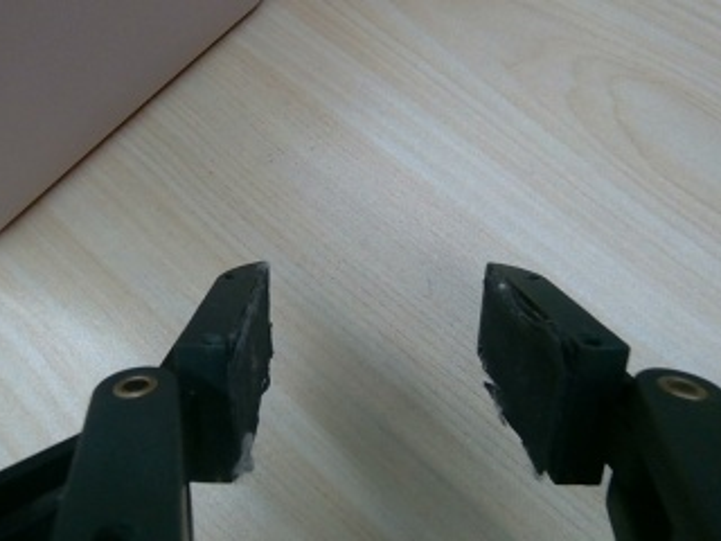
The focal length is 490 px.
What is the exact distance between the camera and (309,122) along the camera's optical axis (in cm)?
15.2

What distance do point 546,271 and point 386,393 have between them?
0.056 meters

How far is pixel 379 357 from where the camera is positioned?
130 mm

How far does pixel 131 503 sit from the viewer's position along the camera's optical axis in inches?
1.85

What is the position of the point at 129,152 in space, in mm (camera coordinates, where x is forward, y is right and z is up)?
(147, -72, 37)

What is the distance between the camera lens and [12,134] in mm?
120

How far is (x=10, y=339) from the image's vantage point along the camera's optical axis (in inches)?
5.07

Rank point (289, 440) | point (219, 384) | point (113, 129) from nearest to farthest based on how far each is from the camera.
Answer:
point (219, 384), point (289, 440), point (113, 129)

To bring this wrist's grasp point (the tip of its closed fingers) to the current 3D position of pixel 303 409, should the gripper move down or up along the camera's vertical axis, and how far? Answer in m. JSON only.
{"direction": "down", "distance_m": 0.029}

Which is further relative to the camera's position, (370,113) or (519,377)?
(370,113)

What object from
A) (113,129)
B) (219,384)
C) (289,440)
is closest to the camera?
(219,384)

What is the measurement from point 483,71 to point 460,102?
0.048ft

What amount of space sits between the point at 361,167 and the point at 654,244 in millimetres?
86

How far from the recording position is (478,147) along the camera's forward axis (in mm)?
151

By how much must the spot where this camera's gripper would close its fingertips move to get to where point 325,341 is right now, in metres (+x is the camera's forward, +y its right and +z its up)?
(0.019, -0.012, -0.013)

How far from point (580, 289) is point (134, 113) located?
144 mm

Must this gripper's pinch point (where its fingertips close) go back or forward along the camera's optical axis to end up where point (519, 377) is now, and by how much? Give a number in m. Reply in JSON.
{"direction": "back", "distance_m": 0.027}

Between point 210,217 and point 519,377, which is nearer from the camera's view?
point 519,377

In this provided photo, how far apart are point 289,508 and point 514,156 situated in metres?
0.117

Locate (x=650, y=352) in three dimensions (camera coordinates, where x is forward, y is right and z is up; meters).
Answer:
(0.133, 0.076, -0.022)

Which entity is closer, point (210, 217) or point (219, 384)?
point (219, 384)

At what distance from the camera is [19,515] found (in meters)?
0.058

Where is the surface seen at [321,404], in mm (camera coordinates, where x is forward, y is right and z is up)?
(126, -10, -35)

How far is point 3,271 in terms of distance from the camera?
13.5cm

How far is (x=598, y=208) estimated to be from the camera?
0.146 m

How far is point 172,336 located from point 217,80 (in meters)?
0.084

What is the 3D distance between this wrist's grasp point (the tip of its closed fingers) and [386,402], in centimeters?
3.1
